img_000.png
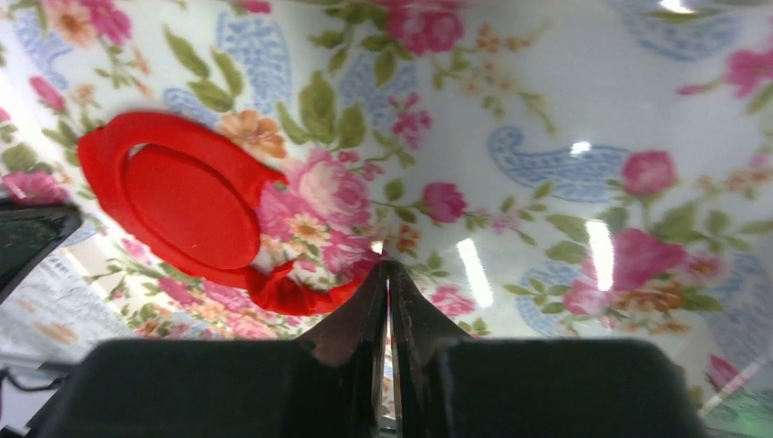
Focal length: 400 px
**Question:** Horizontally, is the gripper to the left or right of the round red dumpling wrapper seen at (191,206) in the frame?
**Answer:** Right.

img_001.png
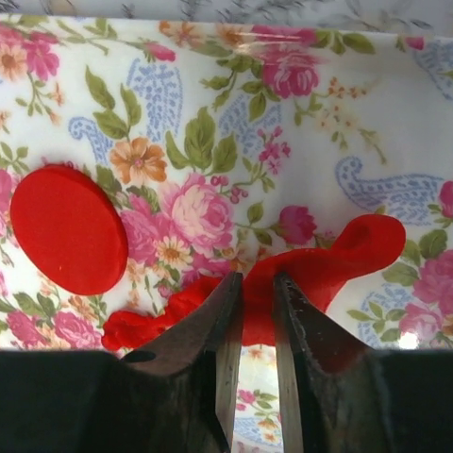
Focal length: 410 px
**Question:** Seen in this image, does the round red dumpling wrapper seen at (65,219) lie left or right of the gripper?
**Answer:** Left.

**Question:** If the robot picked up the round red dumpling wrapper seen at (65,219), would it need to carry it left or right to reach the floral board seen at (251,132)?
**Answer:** Right.

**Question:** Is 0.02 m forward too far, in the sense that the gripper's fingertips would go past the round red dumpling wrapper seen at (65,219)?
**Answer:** No.

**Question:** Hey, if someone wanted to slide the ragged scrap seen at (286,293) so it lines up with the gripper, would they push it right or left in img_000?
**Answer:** Right.

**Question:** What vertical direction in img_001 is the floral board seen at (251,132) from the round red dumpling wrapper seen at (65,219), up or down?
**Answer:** Up.

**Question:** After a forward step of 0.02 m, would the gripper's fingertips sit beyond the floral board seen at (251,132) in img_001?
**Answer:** No.

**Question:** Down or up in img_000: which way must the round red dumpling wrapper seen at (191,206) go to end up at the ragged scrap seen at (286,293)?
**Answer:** Down.

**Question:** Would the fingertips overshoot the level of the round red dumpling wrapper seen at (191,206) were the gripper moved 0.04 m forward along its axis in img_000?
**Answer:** Yes.

